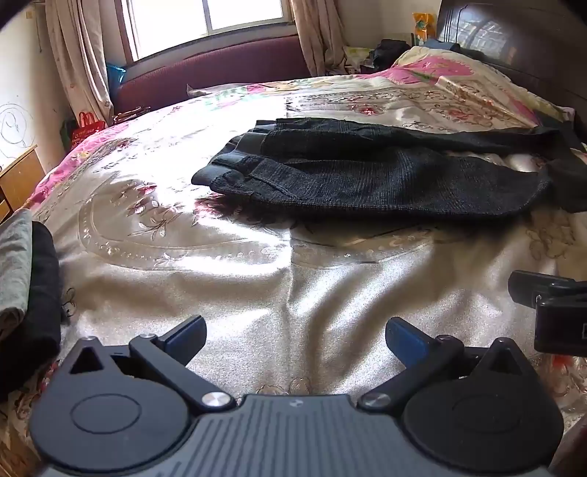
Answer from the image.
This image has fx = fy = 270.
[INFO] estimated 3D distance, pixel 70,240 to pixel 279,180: 11.0 inches.
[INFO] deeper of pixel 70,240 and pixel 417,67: Pixel 417,67.
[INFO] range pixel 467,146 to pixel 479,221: 8.8 inches.
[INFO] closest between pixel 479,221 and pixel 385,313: Pixel 385,313.
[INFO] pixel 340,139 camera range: 14.3 inches.
